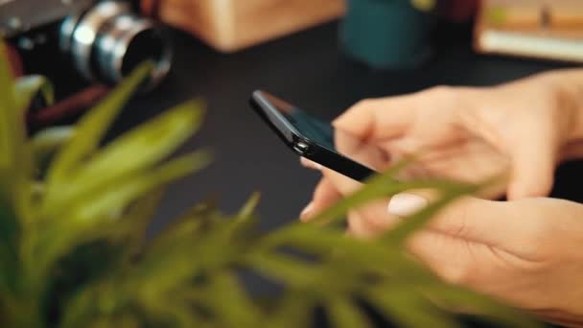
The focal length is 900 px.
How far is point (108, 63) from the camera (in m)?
0.849
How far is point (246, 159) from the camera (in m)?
0.815
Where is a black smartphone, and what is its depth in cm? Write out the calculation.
Location: (316, 138)
Endpoints: (250, 100), (376, 173)
Span in pixels = sqrt((376 - 250)^2 + (173 - 100)^2) = 146 px
Real span: about 10.5 cm
Distance from the camera = focal length * real span / span in pixels = 900 * 10.5 / 146 = 64.7 cm
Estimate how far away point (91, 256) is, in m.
0.419
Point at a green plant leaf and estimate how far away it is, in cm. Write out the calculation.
Location: (106, 208)
Endpoints: (37, 252), (202, 152)
Span in pixels = sqrt((202 - 37)^2 + (252 - 152)^2) = 193 px
Real span: about 8.4 cm
Distance from the camera = focal length * real span / span in pixels = 900 * 8.4 / 193 = 39.2 cm
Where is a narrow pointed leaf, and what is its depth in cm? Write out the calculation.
Location: (95, 127)
Endpoints: (49, 184), (147, 62)
Span in pixels = sqrt((147 - 49)^2 + (184 - 62)^2) = 156 px
Real span: about 6.9 cm
Distance from the camera = focal length * real span / span in pixels = 900 * 6.9 / 156 = 39.8 cm
